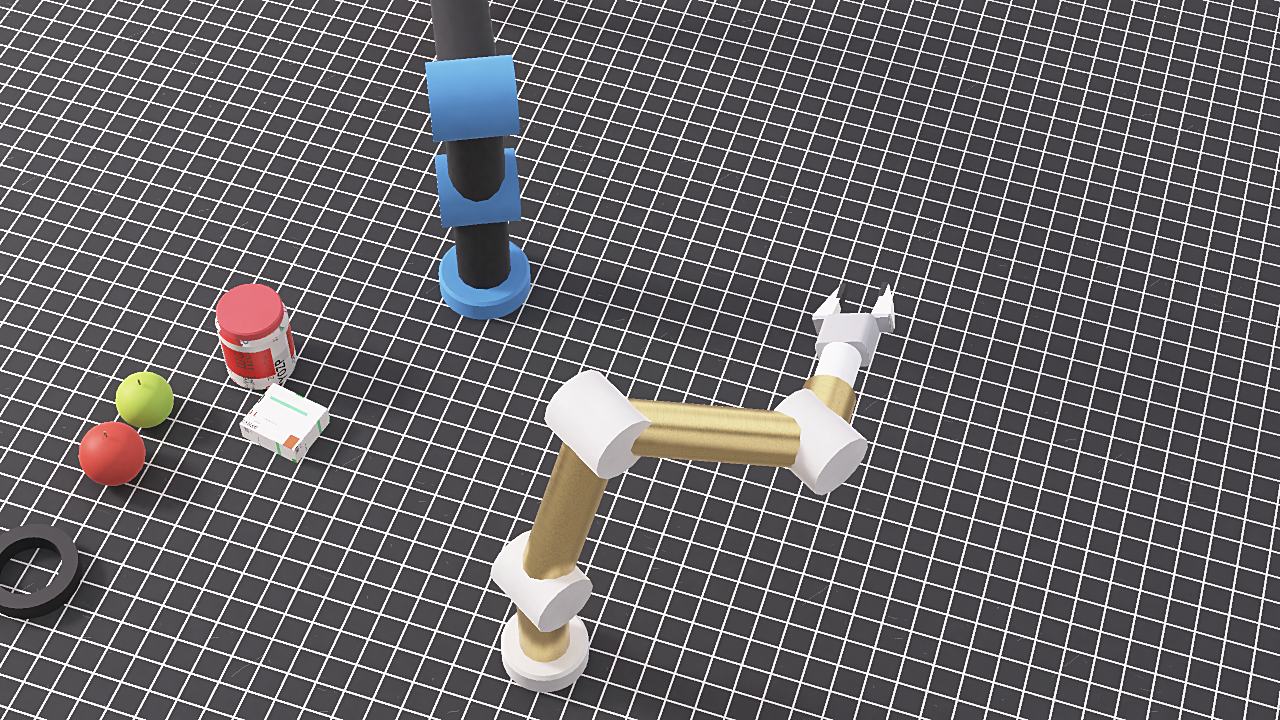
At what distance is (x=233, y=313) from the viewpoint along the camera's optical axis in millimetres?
2360

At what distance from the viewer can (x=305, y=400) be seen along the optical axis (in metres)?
2.39

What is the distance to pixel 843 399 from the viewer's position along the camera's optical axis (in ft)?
6.60

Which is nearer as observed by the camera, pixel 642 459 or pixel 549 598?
pixel 549 598

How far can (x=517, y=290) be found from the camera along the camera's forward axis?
2.49m

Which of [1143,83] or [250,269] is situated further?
[1143,83]

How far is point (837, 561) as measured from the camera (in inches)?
90.28

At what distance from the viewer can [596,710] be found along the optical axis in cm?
217.3

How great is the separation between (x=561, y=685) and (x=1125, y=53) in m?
1.28

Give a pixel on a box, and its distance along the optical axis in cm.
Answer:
(285, 422), 236.8 cm

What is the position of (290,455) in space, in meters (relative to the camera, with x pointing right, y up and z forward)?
(-0.420, -0.115, 2.359)

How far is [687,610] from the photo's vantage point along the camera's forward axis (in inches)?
88.62

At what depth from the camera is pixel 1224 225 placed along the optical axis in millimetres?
2615

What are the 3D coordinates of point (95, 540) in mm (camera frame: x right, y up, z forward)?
(-637, -211, 2297)

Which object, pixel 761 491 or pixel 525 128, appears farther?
pixel 525 128

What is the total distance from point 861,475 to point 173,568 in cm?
81.9

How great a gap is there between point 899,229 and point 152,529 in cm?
103.3

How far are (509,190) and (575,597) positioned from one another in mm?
539
